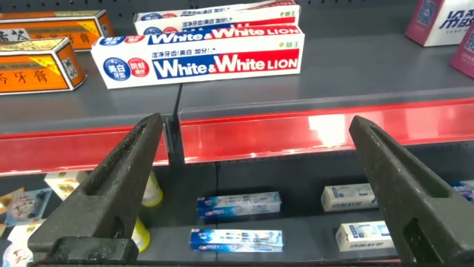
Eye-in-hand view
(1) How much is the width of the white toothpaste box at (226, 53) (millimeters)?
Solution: 50 millimeters
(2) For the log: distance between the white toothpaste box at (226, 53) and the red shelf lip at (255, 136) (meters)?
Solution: 0.091 meters
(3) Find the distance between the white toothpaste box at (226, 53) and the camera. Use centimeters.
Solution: 24.6 centimeters
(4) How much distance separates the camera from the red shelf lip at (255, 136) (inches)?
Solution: 8.9 inches
